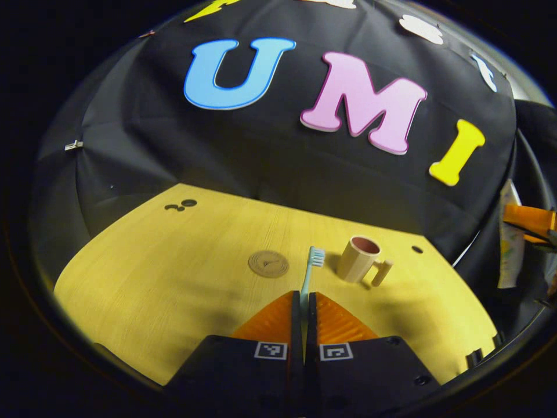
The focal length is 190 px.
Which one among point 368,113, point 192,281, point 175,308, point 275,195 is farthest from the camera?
point 275,195

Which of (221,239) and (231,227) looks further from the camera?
(231,227)

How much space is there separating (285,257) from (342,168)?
1.150ft

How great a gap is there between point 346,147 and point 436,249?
0.855 metres

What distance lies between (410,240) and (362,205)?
0.991 ft

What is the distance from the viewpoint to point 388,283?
1.259 feet

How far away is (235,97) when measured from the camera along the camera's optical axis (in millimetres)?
429

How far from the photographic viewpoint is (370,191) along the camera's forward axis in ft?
1.909

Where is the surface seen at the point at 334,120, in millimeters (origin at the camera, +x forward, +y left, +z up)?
(450, -147, 285)

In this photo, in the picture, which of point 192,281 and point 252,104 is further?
point 252,104

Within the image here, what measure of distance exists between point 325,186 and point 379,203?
22.1 centimetres

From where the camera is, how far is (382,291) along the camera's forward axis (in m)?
0.353

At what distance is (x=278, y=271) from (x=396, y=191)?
51.3 cm

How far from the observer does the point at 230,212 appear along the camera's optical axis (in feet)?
1.911

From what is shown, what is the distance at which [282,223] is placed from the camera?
58.7 centimetres

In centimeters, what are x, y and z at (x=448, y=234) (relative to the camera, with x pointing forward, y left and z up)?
(65.9, -87.8, -15.2)

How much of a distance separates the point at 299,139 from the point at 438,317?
0.685 metres

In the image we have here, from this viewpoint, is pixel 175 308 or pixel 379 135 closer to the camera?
pixel 175 308

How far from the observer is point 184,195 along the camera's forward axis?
620mm

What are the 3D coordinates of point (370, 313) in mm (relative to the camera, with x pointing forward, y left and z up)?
(290, -180, -247)

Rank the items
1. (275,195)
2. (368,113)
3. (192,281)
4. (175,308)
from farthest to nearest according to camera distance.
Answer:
(275,195)
(368,113)
(192,281)
(175,308)

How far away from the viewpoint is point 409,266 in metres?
0.458

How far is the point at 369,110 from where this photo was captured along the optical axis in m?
0.414
